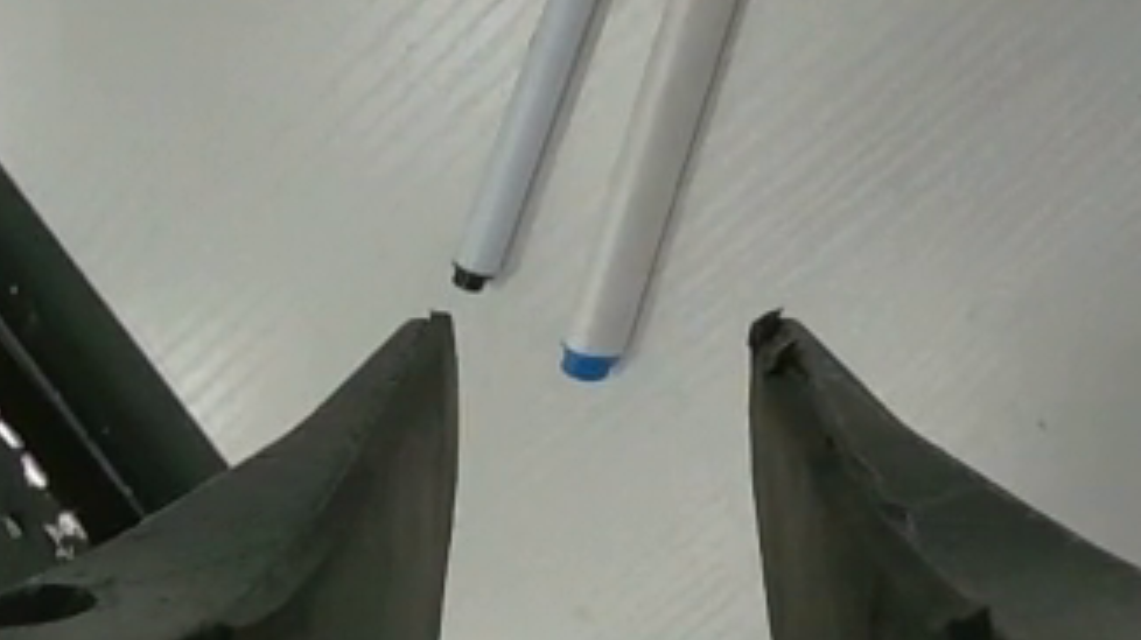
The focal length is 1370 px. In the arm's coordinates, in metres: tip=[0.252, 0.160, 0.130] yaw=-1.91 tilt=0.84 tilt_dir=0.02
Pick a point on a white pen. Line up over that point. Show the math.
White pen: pixel (561, 36)
Spot straight below the gripper: (836, 202)
Error right in the image ≈ -0.054 m
Error up in the image ≈ 0.032 m
Image right, in the arm's axes = (cos(yaw), sin(yaw)) = (cos(-1.91), sin(-1.91)) = (-0.333, -0.943)
Image up, in the arm's axes = (-sin(yaw), cos(yaw)) = (0.943, -0.333)
Move = error right * image right + error up * image up = -0.054 * (-0.333, -0.943) + 0.032 * (0.943, -0.333) = (0.048, 0.040) m
Target = tip + move = (0.252, 0.160) + (0.048, 0.040) = (0.300, 0.200) m
Distance to move = sqrt(0.048^2 + 0.040^2) = 0.062 m
Already lined up (within 0.02 m)? 0.062 >= 0.02, so no
